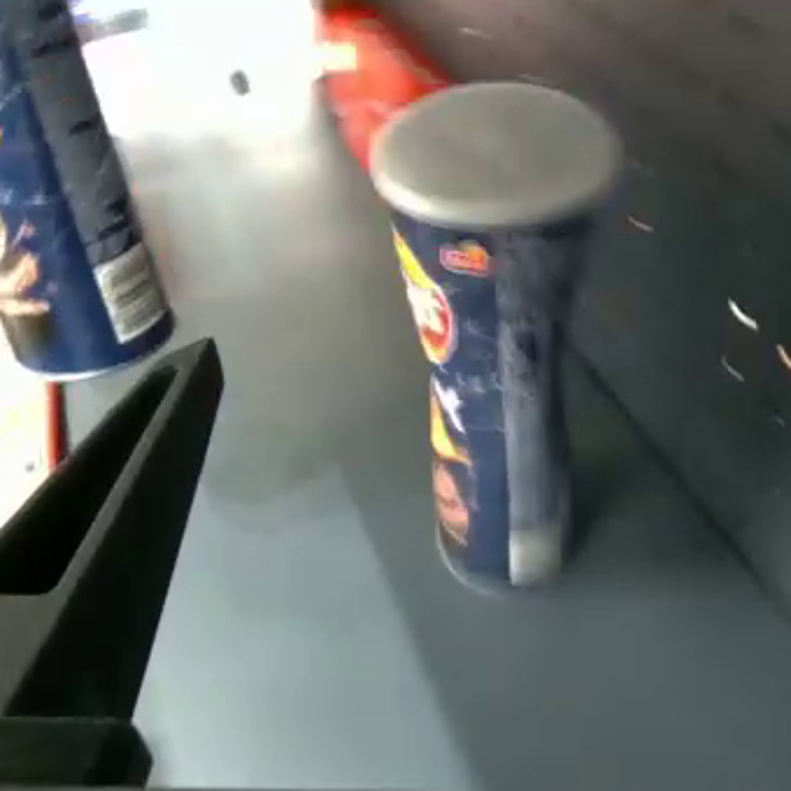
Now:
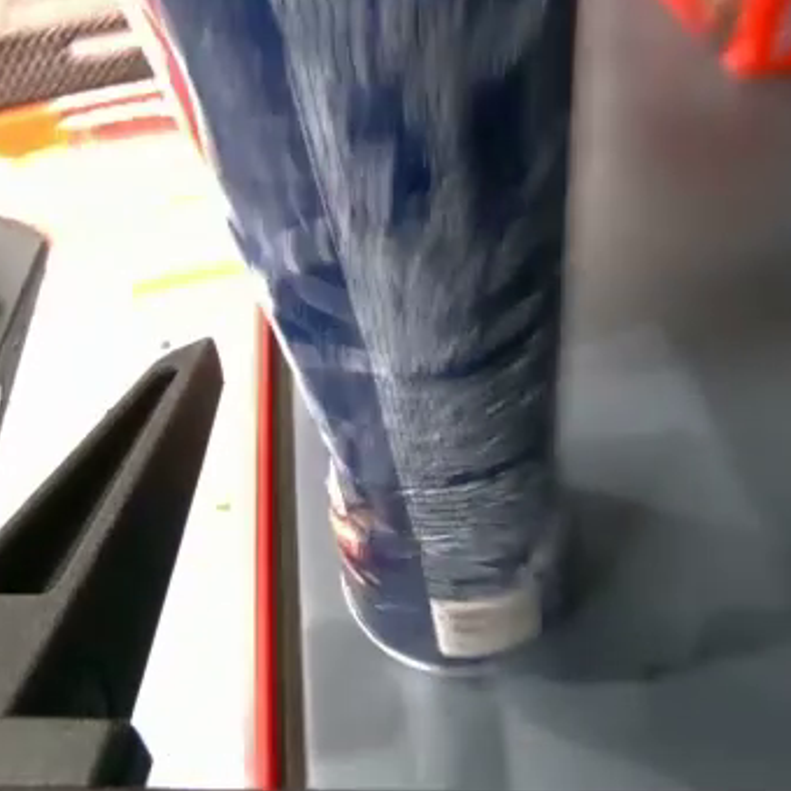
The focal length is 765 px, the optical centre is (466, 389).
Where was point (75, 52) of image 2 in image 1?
out of view
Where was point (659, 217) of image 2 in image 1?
[357, 369]
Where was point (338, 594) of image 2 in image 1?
hidden
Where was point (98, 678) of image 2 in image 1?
on the gripper
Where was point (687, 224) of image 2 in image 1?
[377, 371]
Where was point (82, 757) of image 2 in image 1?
on the gripper
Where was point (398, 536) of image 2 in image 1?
hidden
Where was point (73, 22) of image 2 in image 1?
out of view
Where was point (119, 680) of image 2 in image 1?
on the gripper
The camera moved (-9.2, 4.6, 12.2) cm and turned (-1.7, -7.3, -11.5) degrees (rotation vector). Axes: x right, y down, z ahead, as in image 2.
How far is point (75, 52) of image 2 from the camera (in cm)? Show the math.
In image 1: out of view, so can't triangulate
Depth by eye ≈ 69.1 cm
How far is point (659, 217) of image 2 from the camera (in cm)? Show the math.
In image 1: (357, 369)
Lens distortion: small
With the camera's turn undone = (357, 369) rotated by (1.7, 7.3, 11.5) degrees = (463, 335)
Parallax in x = 463 - 659 = -196 px
Pixels from centre = 463 - 466 = -3 px
Depth = (focal length × move right - pixels from centre × move ahead) / parallax = (765 × (-9.2) - (-3) × 12.2) / (-196) = (-7038 - (-36.6)) / (-196) = -7001.4 / (-196) = 35.7 cm
